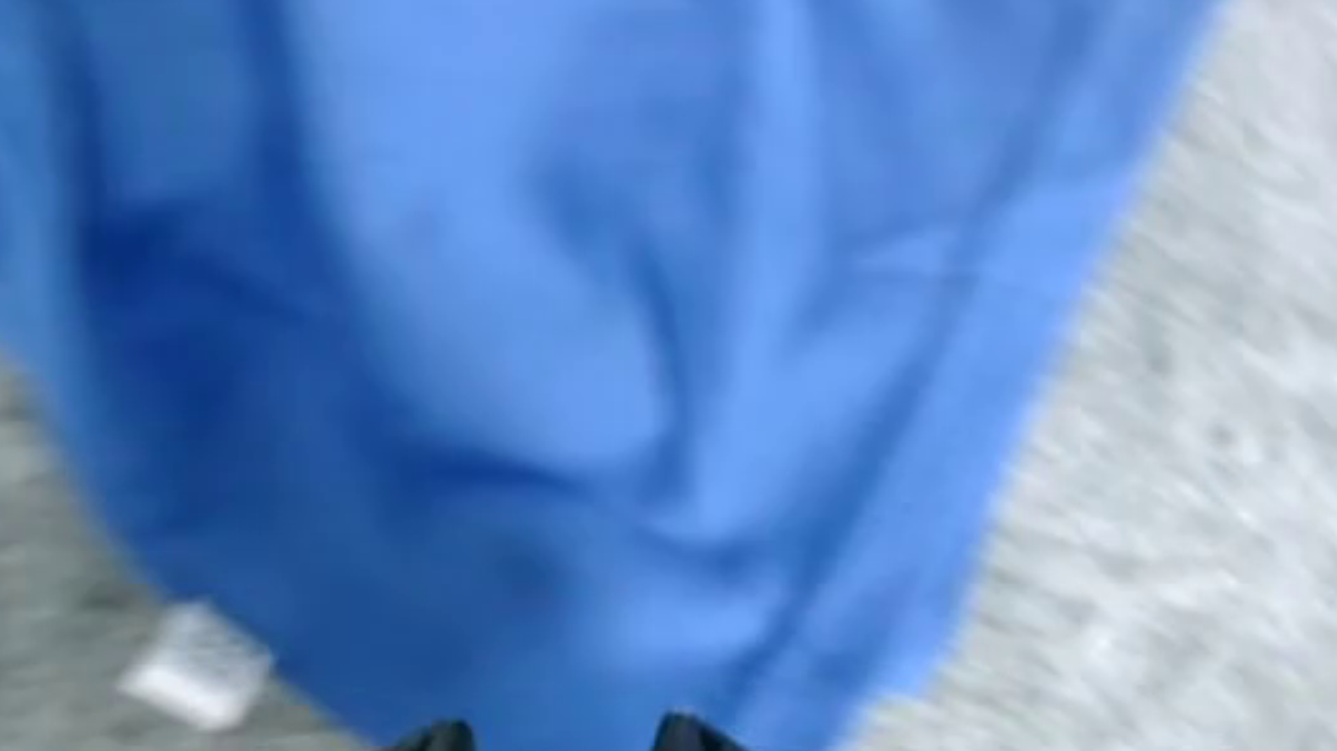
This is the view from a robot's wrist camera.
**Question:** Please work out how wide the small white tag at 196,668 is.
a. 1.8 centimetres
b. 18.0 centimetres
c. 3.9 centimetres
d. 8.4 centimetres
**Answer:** a. 1.8 centimetres

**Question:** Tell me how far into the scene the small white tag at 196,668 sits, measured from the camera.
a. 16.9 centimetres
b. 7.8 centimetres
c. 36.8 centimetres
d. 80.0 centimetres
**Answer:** a. 16.9 centimetres

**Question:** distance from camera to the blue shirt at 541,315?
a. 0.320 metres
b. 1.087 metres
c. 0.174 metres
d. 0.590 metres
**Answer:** c. 0.174 metres

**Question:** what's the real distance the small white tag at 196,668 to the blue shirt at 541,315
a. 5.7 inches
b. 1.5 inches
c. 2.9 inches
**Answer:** c. 2.9 inches

